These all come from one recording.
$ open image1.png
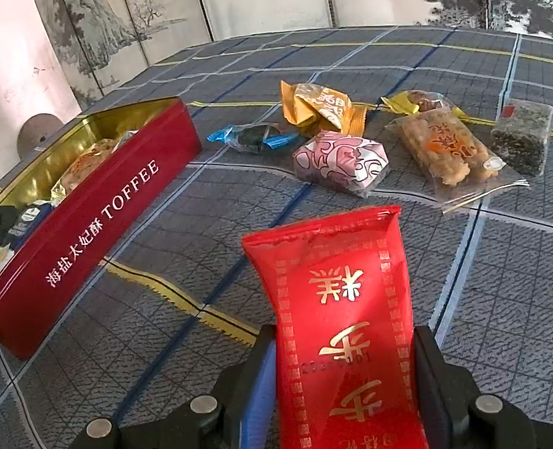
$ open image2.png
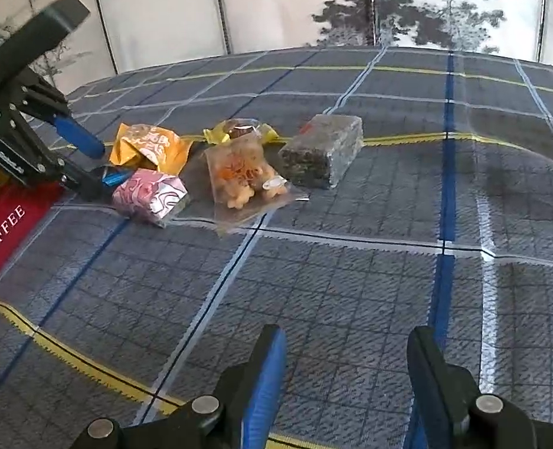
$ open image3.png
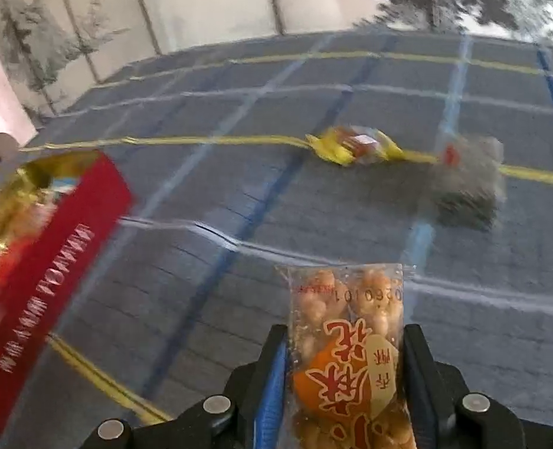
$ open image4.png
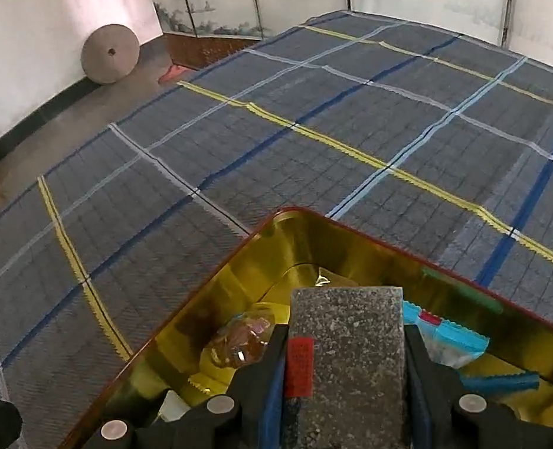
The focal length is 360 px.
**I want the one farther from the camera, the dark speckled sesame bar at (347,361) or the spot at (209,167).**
The spot at (209,167).

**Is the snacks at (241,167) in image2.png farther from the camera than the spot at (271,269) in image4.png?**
Yes.

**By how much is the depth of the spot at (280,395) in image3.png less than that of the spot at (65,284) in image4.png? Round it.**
15 centimetres.

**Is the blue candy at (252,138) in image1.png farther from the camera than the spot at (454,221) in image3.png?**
Yes.

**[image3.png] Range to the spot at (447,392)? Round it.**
About 7 centimetres.

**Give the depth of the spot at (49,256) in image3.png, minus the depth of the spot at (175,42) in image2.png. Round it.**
-93 centimetres.

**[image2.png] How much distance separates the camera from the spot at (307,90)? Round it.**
About 39 centimetres.

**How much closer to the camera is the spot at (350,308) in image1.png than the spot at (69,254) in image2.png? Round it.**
13 centimetres.

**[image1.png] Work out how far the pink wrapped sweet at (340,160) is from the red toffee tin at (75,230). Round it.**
About 17 centimetres.

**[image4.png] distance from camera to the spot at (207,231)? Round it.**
About 25 centimetres.

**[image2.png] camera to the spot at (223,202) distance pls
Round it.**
About 23 centimetres.

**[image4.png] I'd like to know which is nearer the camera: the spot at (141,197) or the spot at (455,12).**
The spot at (141,197).

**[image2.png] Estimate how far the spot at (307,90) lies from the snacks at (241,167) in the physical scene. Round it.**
About 20 centimetres.

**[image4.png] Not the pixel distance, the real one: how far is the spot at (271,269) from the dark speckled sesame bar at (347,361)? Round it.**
About 10 centimetres.

